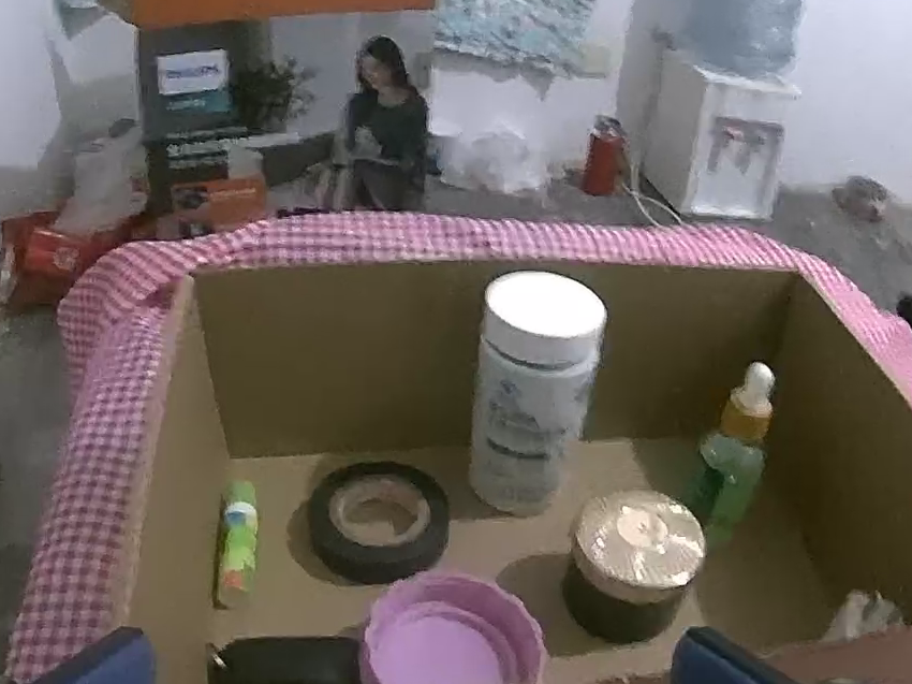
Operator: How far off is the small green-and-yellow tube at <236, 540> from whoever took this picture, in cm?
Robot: ~36.9 centimetres
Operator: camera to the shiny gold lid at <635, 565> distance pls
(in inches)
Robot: ~13.3 inches
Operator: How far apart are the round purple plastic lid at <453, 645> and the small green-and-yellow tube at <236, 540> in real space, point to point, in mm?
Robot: ~112 millimetres
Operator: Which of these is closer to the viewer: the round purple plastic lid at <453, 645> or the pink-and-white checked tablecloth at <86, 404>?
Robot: the round purple plastic lid
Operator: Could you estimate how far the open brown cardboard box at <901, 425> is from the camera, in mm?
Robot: ~315 millimetres
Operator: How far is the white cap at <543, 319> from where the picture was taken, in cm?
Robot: ~34.4 centimetres
